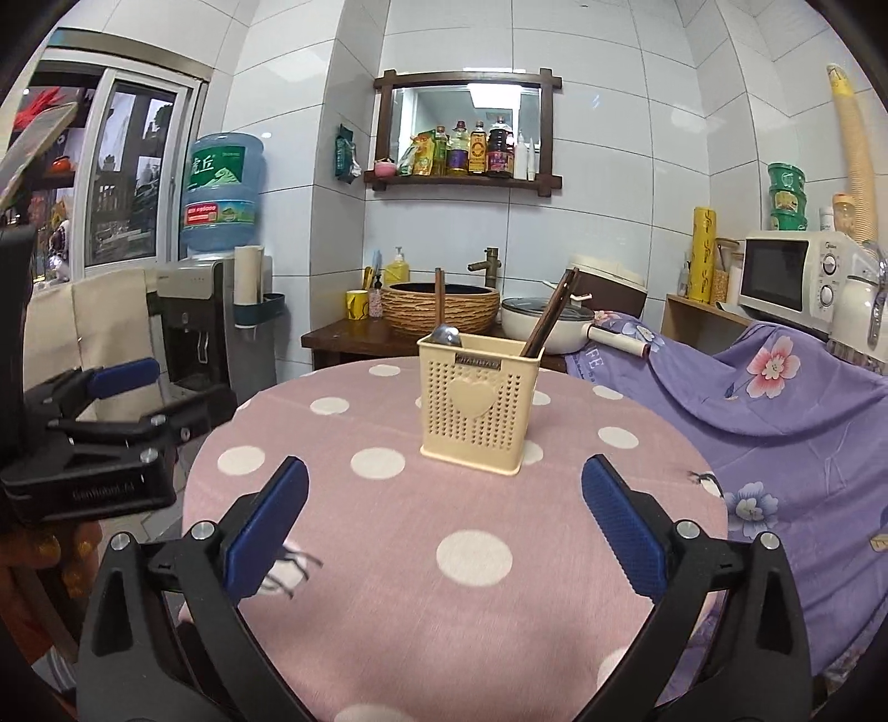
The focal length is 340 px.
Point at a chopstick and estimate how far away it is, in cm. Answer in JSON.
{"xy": [569, 281], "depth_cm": 39.6}
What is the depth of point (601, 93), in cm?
98.7
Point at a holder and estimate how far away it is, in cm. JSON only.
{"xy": [476, 387], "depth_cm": 38.9}
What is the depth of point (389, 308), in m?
1.02
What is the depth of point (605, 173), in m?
1.10
